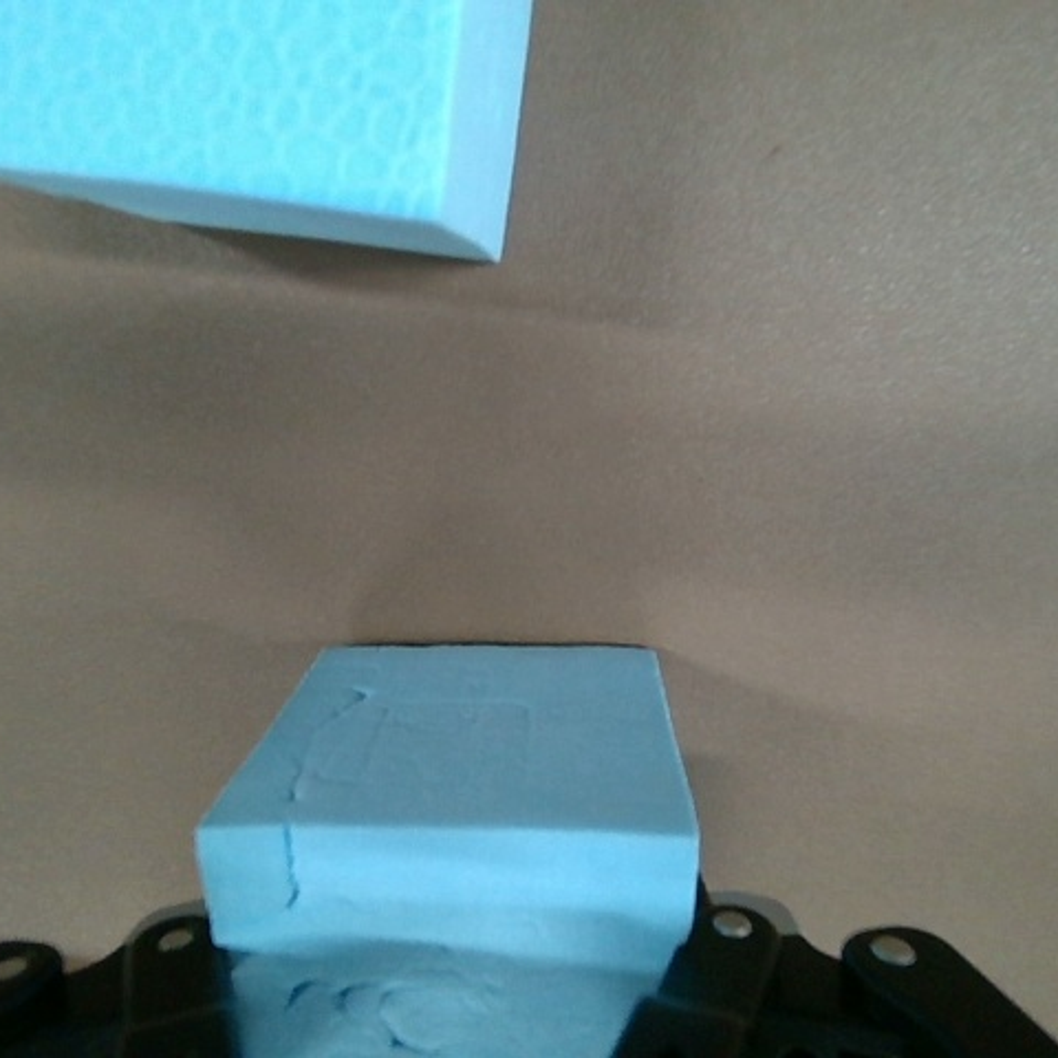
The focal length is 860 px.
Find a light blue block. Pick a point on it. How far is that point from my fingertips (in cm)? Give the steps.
Where the fingertips would meet: at (478, 843), depth ~ 16.4 cm
Light blue block: at (463, 799), depth ~ 10.4 cm
Ahead = object depth - fingertip depth = 10.4 - 16.4 = -6.0 cm
Right of the fingertips ~ 0.2 cm
Down from the fingertips ~ -2.7 cm
Total distance = sqrt(ahead**2 + right**2 + down**2) = sqrt((-6.0)**2 + 0.2**2 + (-2.7)**2) = 6.6 cm
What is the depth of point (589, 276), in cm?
14.4
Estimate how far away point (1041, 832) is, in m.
0.163
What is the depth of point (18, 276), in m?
0.150
